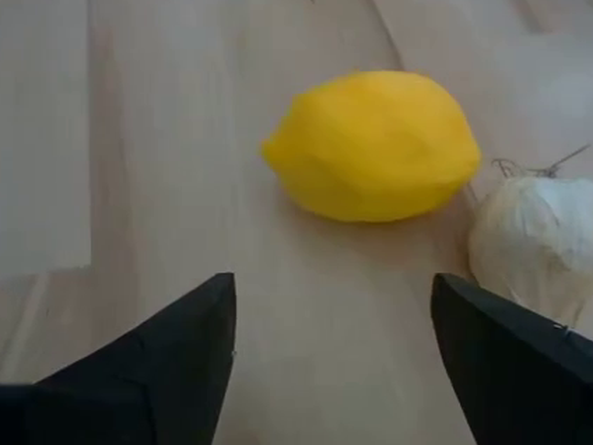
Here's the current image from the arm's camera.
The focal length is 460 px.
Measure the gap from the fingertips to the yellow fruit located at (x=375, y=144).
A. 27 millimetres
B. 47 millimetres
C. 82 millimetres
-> B
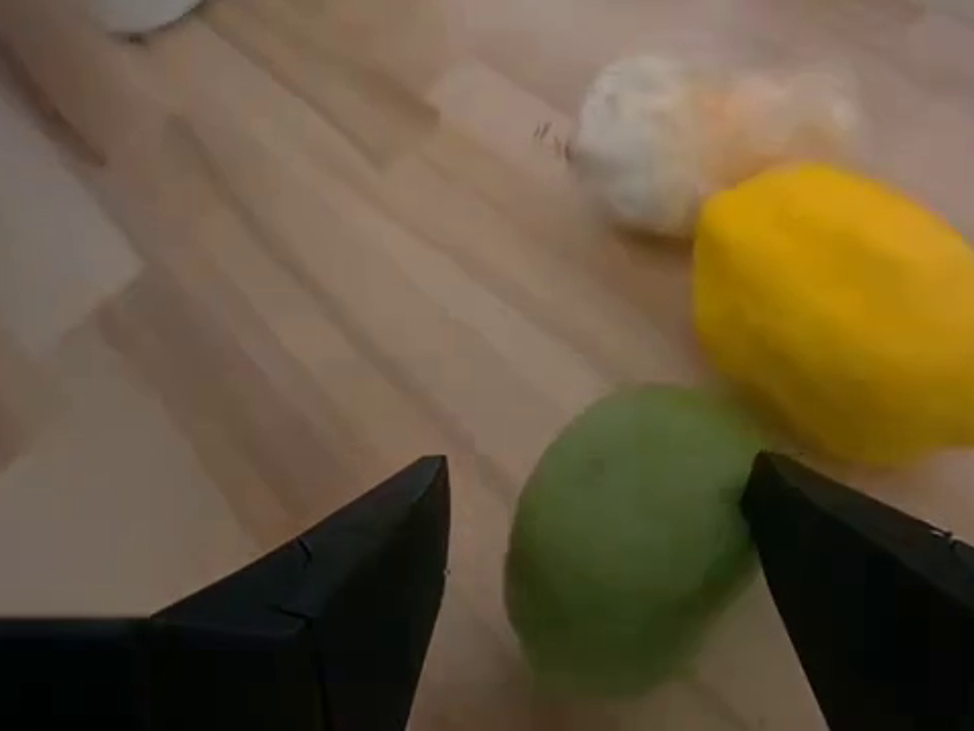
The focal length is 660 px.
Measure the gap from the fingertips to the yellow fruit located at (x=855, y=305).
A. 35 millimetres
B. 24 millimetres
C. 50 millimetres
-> C
